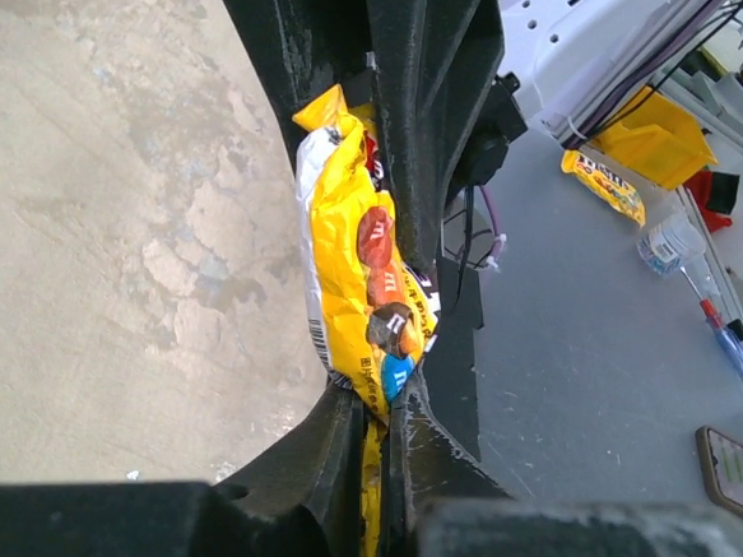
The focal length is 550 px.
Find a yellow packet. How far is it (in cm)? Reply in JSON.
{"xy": [616, 191], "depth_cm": 71.2}
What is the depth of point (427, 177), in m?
0.14
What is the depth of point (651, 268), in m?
0.68
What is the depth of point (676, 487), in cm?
47.7
